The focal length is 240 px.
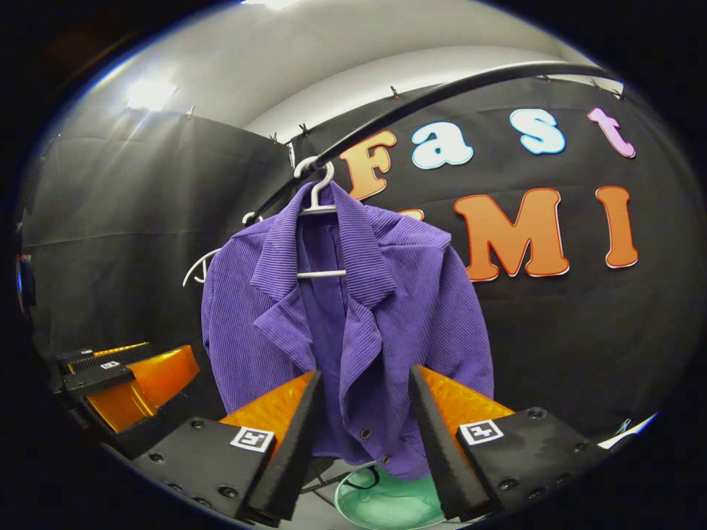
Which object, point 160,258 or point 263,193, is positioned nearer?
point 160,258

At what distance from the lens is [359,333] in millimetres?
287

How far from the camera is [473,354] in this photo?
0.934 ft

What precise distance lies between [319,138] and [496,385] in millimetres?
1602

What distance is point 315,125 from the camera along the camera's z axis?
3.948 ft

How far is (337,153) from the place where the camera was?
301mm

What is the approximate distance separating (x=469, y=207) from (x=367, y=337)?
688mm

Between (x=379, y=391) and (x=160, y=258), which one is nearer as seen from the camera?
(x=379, y=391)

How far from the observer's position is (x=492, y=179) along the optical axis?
694 mm

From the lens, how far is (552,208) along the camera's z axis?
57.3cm

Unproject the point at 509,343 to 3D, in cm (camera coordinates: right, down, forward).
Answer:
(57.2, 32.2, 68.5)

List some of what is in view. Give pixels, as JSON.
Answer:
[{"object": "white hanger", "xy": [314, 199]}]

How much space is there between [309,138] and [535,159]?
1148 mm

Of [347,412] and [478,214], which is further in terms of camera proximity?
[478,214]

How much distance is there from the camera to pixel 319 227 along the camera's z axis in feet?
1.173

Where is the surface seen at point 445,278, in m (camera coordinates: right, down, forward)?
(0.121, 0.020, 0.296)

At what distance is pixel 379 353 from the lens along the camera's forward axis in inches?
11.61

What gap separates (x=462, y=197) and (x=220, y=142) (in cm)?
103.9
